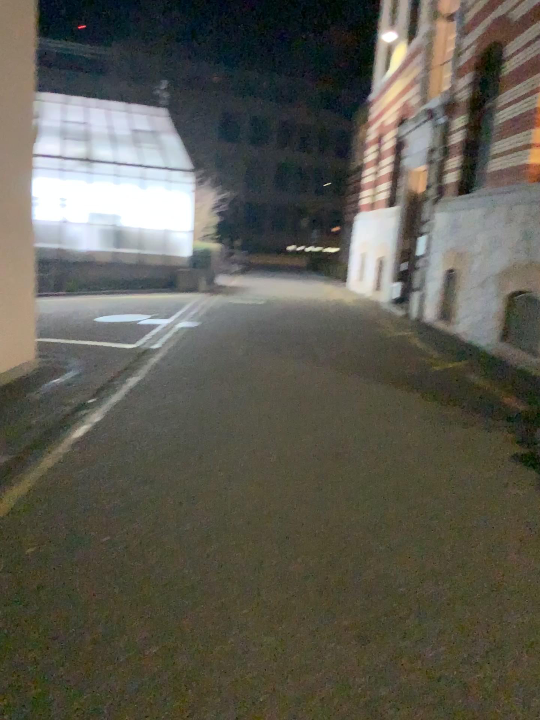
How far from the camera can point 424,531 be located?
3.22 metres

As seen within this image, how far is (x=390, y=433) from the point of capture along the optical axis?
4.88 m

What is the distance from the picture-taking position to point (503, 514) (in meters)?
3.49

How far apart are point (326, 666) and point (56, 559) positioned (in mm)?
1355

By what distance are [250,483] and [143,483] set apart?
658 millimetres

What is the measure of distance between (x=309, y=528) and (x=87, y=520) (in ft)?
3.86

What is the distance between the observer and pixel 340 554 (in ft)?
9.62

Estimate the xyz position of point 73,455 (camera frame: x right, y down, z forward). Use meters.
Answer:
(-1.33, 0.70, 4.05)

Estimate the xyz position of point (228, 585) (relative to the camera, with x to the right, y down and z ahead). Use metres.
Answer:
(-0.18, 1.02, 2.62)

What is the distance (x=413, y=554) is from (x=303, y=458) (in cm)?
137

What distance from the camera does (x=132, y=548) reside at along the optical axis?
2.88 m

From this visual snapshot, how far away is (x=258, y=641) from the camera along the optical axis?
2258 millimetres

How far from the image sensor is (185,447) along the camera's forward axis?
4.35 meters

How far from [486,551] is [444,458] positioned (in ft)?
4.50

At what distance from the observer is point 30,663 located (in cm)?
209

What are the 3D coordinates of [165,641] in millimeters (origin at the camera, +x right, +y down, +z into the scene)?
(-385, 1081, 2232)

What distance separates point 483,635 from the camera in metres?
2.37
